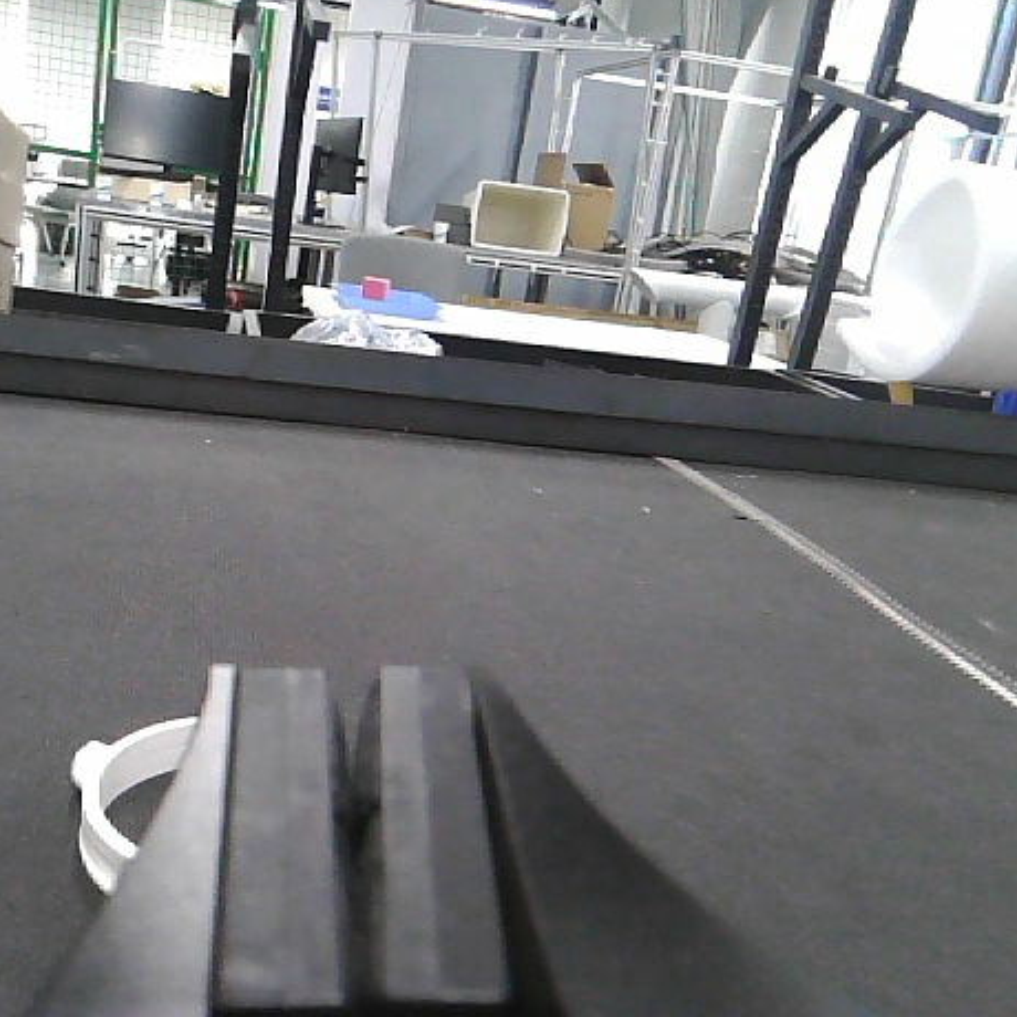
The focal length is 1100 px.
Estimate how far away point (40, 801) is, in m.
0.43
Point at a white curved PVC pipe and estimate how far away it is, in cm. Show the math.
Position in the image: (967, 264)
Edges: (947, 384), (955, 163)
Apparent span = sqrt((955 - 947)^2 + (384 - 163)^2) = 221 px
Actual span ≈ 32.0 cm
Depth = focal length * actual span / apparent span = 1100 * 32.0 / 221 = 159.3 cm
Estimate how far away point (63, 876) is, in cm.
38.7
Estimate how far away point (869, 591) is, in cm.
81.2
